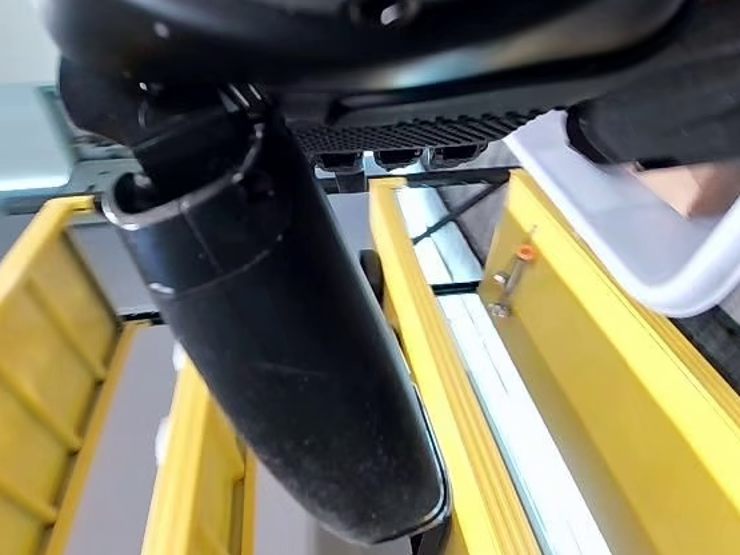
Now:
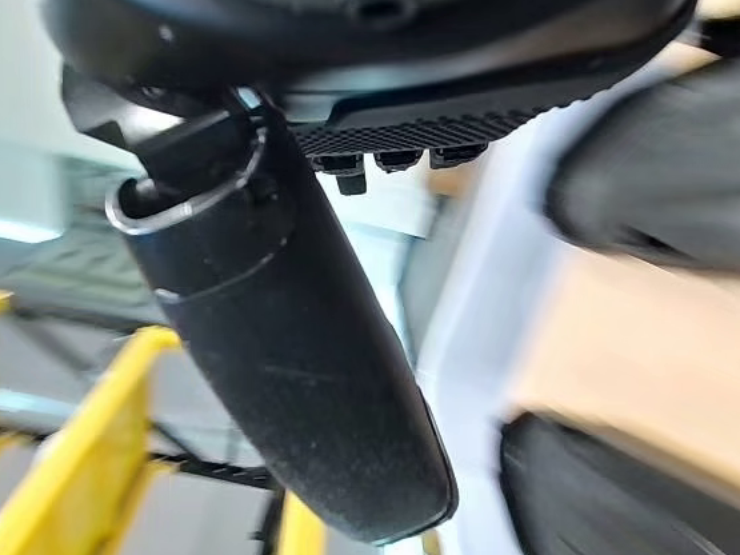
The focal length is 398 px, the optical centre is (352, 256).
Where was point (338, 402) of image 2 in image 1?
on the gripper
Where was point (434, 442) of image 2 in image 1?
on the gripper
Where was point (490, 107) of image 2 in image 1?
on the gripper
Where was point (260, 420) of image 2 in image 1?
on the gripper
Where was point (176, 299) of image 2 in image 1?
on the gripper
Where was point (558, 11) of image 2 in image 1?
on the gripper
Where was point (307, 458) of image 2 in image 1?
on the gripper
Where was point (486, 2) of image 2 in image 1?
on the gripper
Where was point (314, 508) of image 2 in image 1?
on the gripper
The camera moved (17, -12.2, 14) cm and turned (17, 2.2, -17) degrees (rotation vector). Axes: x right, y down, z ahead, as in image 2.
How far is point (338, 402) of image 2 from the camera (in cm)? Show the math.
Match in image 1: it moves with the camera, so can't triangulate
Depth by eye ≈ 7.0 cm
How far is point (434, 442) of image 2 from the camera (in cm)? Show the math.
Match in image 1: it moves with the camera, so can't triangulate
Depth by eye ≈ 8.6 cm
